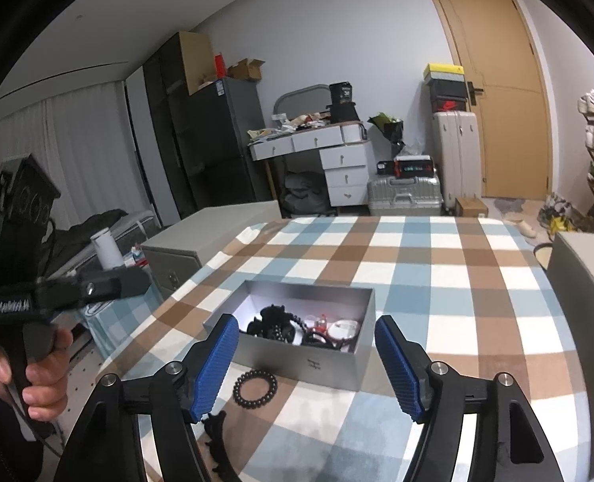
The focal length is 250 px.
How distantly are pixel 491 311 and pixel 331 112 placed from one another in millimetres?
1769

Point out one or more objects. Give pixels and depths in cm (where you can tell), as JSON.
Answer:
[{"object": "grey rectangular metal box", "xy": [333, 365], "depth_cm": 19.7}, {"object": "black beaded bracelet", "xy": [255, 389]}]

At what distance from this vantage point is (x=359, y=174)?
5.567 feet

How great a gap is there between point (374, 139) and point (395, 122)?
296 mm

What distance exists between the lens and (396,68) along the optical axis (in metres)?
1.546

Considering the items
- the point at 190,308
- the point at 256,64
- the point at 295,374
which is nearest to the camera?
the point at 295,374

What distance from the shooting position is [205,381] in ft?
0.237

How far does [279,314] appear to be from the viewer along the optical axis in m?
0.283

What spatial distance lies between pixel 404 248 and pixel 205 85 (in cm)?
236.3

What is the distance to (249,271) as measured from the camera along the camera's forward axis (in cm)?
49.4

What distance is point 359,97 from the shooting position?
1802 millimetres

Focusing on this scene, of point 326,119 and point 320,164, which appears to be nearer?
point 326,119

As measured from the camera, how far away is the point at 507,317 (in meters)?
0.216

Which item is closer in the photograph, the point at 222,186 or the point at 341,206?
the point at 341,206

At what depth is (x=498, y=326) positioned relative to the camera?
210 millimetres

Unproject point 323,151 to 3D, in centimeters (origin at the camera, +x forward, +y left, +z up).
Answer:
(172.4, -18.7, 66.2)

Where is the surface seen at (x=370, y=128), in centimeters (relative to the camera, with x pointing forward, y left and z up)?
(183.5, -60.0, 94.8)

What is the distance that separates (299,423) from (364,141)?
1797 millimetres
